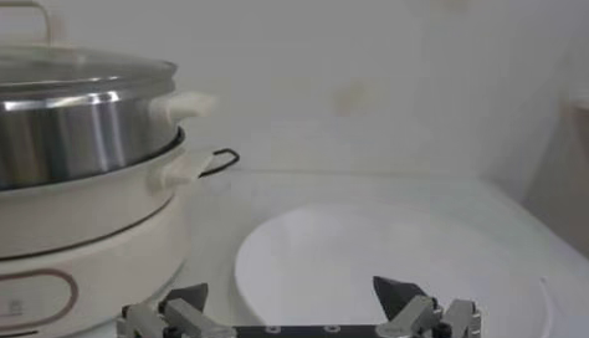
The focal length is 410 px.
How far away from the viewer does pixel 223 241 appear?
0.530 m

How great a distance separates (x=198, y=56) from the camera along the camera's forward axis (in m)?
0.731

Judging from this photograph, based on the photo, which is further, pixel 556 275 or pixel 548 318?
pixel 556 275

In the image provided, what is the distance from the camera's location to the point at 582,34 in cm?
71.9

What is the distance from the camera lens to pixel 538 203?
2.673 ft

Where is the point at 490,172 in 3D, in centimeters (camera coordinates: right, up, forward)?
(37.0, -0.7, 79.3)

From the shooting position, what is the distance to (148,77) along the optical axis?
0.350 m

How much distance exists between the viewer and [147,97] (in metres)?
0.348

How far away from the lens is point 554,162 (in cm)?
78.8

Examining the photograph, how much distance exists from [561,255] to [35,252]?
58.8cm

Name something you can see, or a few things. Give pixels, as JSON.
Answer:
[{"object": "empty white plate", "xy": [395, 269]}]

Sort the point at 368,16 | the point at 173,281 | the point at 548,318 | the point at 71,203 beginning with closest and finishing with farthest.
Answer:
the point at 71,203 → the point at 548,318 → the point at 173,281 → the point at 368,16

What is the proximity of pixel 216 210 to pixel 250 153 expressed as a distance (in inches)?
7.51

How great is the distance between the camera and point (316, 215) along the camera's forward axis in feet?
1.814

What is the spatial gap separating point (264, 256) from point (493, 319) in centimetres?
24.1

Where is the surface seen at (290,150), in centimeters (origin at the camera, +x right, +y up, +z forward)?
(-0.9, 3.3, 77.9)

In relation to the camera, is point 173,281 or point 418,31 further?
point 418,31

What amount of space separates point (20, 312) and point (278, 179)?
1.580 feet
